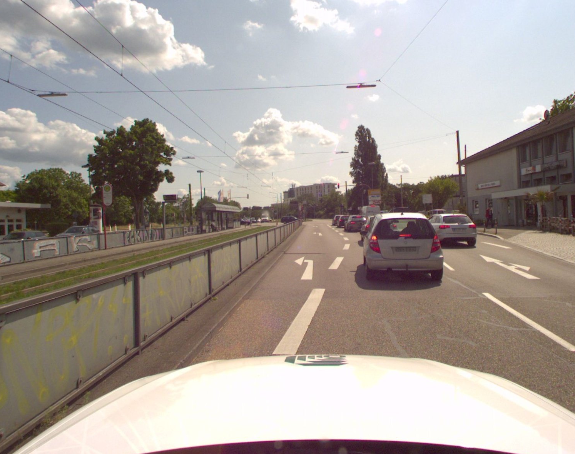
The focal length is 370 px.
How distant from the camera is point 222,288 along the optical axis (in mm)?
7407

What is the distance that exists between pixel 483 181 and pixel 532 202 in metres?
14.3

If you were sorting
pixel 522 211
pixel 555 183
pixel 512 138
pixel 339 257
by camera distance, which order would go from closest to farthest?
pixel 339 257
pixel 555 183
pixel 522 211
pixel 512 138

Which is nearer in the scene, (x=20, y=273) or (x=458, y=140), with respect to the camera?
(x=20, y=273)

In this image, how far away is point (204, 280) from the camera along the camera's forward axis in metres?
6.35

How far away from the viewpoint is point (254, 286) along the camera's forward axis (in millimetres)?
8030

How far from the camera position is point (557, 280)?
790 cm

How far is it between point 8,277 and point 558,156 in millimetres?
30587

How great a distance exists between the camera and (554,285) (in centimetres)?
745

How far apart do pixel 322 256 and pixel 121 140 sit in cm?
3602

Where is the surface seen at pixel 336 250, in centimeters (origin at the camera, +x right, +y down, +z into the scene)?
(215, 99, 1618)

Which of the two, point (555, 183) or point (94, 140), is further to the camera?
point (94, 140)

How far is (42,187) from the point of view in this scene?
56.1m

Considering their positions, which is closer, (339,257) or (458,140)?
(339,257)

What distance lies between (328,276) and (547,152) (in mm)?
25234

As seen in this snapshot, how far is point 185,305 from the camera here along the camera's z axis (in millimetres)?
5467

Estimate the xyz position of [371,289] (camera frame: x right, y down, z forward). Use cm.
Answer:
(172, 126, 755)

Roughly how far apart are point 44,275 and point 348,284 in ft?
33.6

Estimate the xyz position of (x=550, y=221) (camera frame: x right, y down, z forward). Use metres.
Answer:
(14.96, -0.32, 20.31)

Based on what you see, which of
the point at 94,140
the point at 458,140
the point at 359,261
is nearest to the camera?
the point at 359,261

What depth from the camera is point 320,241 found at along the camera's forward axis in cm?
2167

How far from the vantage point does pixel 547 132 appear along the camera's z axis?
81.9 feet

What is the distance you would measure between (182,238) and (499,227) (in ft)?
81.6
